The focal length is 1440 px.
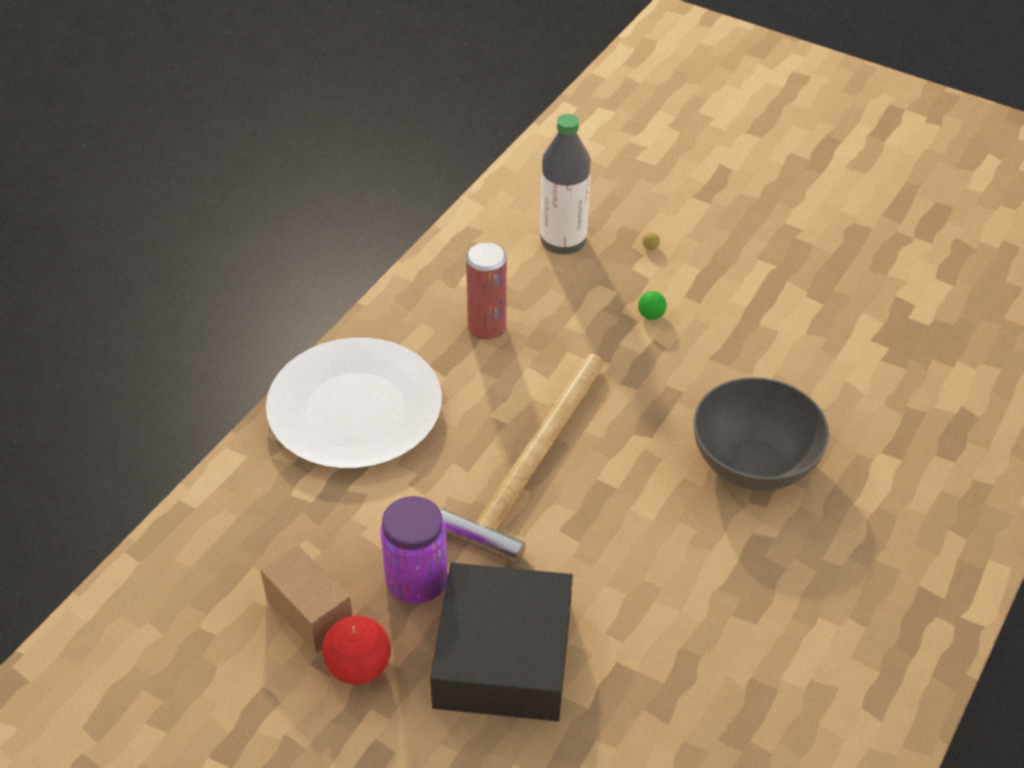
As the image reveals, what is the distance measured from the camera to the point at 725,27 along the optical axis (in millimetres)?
2454

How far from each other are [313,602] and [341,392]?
1.212 feet

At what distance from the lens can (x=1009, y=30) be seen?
11.666ft

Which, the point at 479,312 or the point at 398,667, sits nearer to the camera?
the point at 398,667

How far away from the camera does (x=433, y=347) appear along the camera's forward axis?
76.17 inches

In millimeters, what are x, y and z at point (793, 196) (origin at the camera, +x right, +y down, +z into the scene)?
(421, -280, 2151)

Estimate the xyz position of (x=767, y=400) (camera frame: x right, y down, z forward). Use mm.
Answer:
(323, 21, 1821)

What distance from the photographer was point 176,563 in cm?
169.2

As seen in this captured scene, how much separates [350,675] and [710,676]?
1.299ft

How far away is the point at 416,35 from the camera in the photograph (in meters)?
3.532

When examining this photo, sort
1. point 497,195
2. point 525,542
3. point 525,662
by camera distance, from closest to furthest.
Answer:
point 525,662
point 525,542
point 497,195

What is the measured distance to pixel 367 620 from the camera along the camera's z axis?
1.565m

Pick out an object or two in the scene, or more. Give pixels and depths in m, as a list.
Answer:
- ball (651, 240): 2.050 m
- box (305, 596): 1.589 m

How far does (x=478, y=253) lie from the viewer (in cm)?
186.3

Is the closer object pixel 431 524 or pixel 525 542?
pixel 431 524

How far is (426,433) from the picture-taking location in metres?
1.802

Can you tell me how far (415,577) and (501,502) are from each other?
16.6cm

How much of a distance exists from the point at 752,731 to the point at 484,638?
305 millimetres
